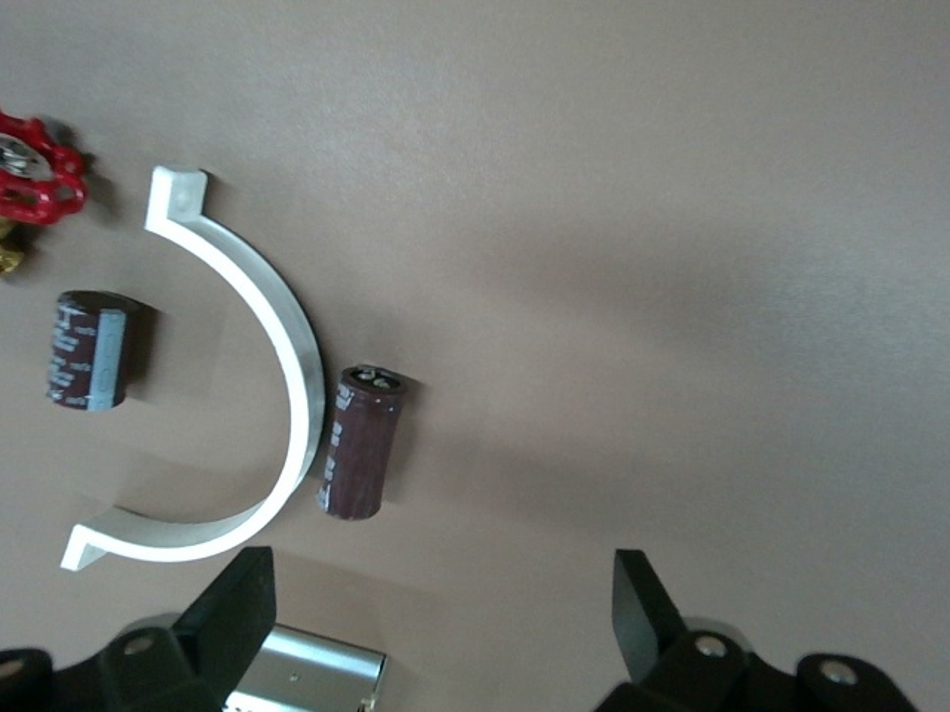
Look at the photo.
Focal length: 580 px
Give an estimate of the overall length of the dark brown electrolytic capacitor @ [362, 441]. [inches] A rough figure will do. Around 3in long.
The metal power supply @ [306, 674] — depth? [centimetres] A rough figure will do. Depth: 28cm.
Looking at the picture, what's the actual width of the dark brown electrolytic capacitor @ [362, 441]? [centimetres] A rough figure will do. I'd say 3cm.
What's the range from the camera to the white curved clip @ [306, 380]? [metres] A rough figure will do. Roughly 0.24m from the viewpoint.
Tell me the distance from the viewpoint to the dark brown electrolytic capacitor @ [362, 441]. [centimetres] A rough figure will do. Depth: 24cm.
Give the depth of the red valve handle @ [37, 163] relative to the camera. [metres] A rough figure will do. 0.22m or so.
